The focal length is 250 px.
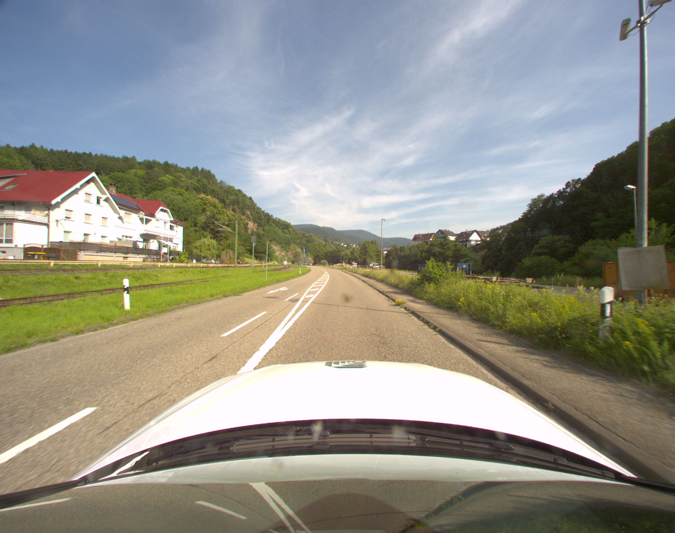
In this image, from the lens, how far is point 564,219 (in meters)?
79.4

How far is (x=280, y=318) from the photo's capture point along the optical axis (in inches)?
297

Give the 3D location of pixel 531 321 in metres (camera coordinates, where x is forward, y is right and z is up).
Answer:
(4.97, 3.71, -1.09)

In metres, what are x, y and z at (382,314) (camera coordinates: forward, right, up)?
(7.96, 1.26, -1.55)

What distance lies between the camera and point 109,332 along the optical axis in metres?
6.17

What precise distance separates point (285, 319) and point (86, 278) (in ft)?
52.7

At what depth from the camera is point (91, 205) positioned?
33994 mm

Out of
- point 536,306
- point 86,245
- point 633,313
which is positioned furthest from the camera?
point 86,245

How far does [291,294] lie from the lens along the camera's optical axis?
1400 cm

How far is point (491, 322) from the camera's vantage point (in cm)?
570

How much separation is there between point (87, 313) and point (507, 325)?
36.5ft

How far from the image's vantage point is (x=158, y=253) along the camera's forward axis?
4286 cm

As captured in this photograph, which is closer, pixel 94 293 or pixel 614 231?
pixel 94 293

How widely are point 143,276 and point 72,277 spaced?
16.0 feet

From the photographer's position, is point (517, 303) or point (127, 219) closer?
point (517, 303)

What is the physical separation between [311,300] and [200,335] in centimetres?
603

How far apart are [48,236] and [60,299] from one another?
29981 millimetres

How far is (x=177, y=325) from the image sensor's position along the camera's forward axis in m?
6.85

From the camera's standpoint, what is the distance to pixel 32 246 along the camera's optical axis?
27647 millimetres

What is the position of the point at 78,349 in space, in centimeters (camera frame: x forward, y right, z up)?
(485, -507, -161)

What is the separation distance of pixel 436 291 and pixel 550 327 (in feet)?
21.7

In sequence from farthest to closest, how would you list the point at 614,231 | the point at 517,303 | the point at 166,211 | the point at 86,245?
the point at 614,231 → the point at 166,211 → the point at 86,245 → the point at 517,303

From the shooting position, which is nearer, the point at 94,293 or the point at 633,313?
the point at 633,313
